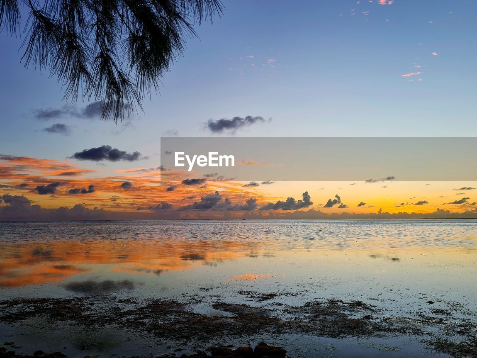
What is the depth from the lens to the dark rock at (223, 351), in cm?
473.8
